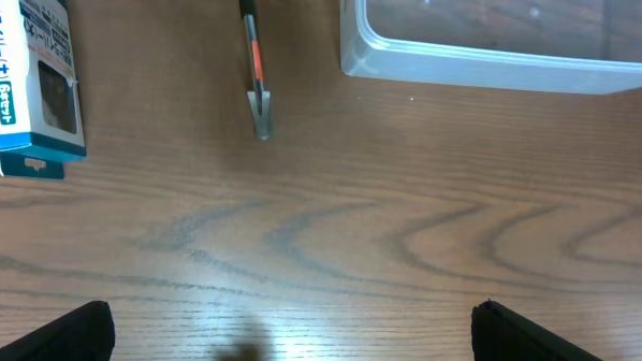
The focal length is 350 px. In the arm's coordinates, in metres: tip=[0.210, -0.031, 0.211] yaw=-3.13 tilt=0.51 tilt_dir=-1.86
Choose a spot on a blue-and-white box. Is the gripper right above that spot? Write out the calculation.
Blue-and-white box: pixel (30, 78)
Going straight down, the gripper lands at: (265, 237)
Offset right in the picture ~ -0.157 m
Offset up in the picture ~ 0.109 m
Picture right, in the arm's axes = (cos(yaw), sin(yaw)) = (cos(-3.13), sin(-3.13)) = (-1.000, -0.012)
Picture up, in the arm's axes = (-sin(yaw), cos(yaw)) = (0.012, -1.000)
Move = offset right * picture right + offset up * picture up = -0.157 * (-1.000, -0.012) + 0.109 * (0.012, -1.000) = (0.158, -0.107) m
Target = tip + move = (0.210, -0.031) + (0.158, -0.107) = (0.368, -0.138) m
Distance to move = sqrt(0.158**2 + (-0.107)**2) = 0.191 m
Lined up (within 0.02 m)? 0.191 >= 0.02, so no
